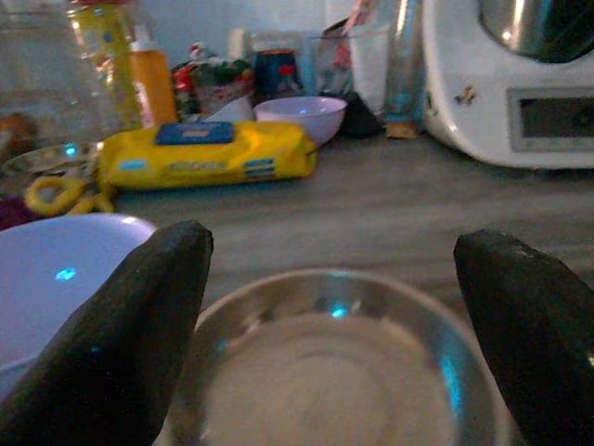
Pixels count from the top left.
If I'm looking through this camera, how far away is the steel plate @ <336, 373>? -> Roughly 206 millimeters.
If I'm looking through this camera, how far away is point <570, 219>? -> Roughly 348 millimeters.
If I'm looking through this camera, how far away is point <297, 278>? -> Roughly 239 millimeters.
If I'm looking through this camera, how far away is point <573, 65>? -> Roughly 449 millimeters.
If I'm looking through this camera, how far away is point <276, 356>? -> Roughly 215 millimeters.
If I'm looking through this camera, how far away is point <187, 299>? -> Roughly 82 millimeters.
